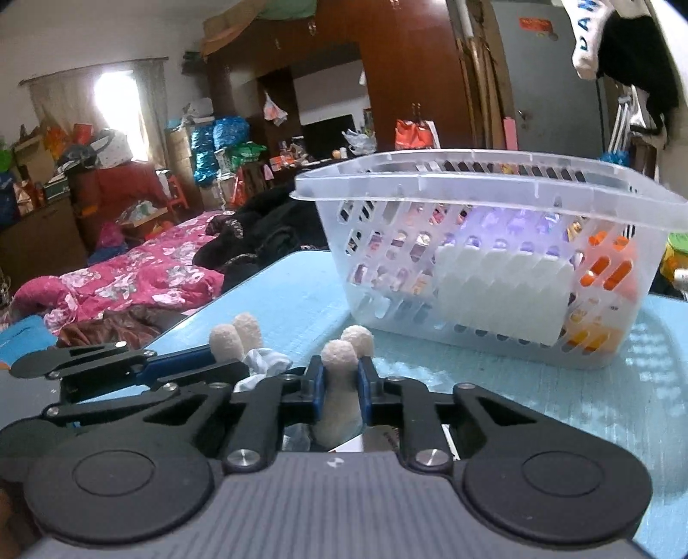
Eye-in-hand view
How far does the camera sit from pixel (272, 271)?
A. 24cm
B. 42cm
B. 42cm

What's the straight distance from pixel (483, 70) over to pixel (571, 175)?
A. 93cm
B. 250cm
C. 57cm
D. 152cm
B. 250cm

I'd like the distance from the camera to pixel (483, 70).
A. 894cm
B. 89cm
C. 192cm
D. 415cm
C. 192cm

